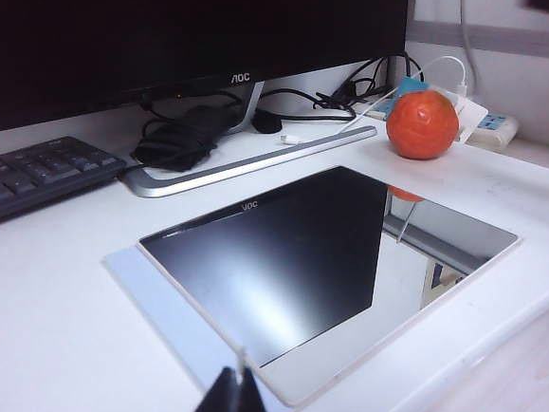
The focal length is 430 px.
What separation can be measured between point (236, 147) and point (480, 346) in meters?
0.374

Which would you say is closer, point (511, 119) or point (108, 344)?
point (108, 344)

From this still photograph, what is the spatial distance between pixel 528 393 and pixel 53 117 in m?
0.422

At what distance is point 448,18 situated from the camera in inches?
29.33

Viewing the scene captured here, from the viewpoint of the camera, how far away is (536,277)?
0.974ft

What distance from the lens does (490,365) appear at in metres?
0.252

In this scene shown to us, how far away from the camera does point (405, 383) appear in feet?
0.736

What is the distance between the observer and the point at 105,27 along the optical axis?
1.287ft

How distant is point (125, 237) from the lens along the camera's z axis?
36.4 centimetres

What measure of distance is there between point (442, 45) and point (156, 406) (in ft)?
2.501

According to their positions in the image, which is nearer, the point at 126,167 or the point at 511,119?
the point at 126,167

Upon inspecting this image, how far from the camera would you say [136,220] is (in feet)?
1.275

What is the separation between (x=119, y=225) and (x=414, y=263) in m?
0.250

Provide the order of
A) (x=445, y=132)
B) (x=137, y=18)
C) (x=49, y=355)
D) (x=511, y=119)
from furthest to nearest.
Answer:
(x=511, y=119)
(x=445, y=132)
(x=137, y=18)
(x=49, y=355)

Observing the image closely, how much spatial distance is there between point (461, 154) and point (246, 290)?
337 mm

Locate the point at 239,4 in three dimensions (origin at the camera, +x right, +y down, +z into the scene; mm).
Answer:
(-37, -211, 455)

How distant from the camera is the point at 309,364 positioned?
0.779 ft

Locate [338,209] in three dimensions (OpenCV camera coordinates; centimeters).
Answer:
(5.9, 0.3, 39.1)

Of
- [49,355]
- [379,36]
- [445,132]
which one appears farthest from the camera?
[379,36]

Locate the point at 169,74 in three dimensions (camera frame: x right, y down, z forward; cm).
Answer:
(-10.7, -13.4, 44.3)

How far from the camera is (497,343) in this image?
0.835 feet

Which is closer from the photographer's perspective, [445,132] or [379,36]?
[445,132]

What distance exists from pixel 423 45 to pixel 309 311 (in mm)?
688
